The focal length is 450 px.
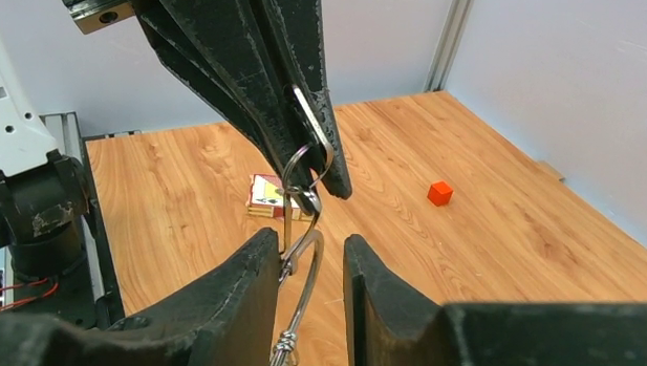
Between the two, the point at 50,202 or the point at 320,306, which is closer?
the point at 50,202

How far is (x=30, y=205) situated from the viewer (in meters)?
0.392

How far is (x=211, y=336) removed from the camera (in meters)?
0.068

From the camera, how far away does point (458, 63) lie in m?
0.954

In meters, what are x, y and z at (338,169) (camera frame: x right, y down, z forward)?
(0.004, -0.004, 0.134)

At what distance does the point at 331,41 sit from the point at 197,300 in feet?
2.634

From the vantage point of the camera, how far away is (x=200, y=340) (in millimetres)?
65

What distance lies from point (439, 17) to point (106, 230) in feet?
2.412

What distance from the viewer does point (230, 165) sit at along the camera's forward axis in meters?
0.673

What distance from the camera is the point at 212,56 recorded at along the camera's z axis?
0.107 m

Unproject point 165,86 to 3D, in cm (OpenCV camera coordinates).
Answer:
(-26.3, -16.0, 74.9)

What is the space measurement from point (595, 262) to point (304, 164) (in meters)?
0.643

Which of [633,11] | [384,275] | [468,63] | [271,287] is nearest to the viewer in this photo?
[384,275]

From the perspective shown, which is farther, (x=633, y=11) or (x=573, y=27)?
(x=573, y=27)

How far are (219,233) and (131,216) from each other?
0.372 ft

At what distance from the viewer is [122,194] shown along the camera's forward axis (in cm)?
59.5

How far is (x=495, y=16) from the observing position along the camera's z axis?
2.785 feet
